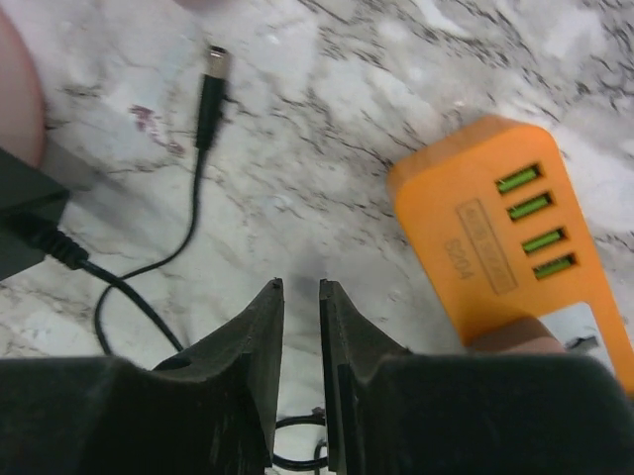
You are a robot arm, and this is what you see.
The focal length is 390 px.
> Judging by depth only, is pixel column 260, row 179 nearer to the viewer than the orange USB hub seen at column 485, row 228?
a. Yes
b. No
b.
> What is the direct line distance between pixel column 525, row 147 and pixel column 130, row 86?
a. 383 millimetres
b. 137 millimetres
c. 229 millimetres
b.
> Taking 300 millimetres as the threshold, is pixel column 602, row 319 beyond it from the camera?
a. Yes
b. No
b.
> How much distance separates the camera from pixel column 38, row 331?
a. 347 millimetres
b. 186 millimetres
b.
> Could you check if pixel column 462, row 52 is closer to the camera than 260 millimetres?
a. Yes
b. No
a.
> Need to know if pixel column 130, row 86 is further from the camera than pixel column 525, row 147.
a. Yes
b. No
a.
